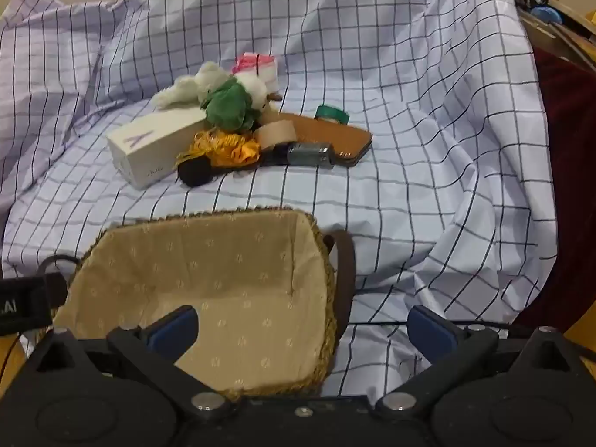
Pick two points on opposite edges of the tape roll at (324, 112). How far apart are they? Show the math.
True size ≈ 4.8 cm
Edges: (315, 110), (349, 117)
Size in the image = √((349 − 315)² + (117 − 110)²) = 35 px
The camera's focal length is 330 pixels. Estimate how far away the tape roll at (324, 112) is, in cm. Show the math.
Distance = focal length × true size / size in the image = 330 × 4.8 / 35 = 45.3 cm
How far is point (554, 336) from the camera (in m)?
0.07
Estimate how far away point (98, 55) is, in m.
0.52
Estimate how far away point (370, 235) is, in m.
0.32
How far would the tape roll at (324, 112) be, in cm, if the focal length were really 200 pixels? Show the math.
Distance = focal length × true size / size in the image = 200 × 4.8 / 35 = 27.4 cm
